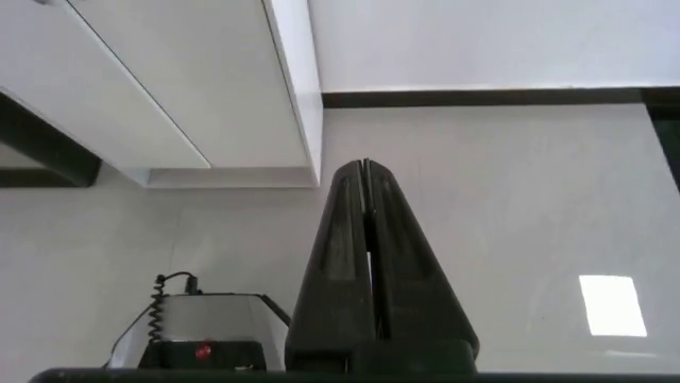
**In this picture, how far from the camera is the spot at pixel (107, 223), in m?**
1.005

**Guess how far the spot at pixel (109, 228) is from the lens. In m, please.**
1.001

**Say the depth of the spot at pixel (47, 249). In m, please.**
1.000

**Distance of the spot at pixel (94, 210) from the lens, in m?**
1.018

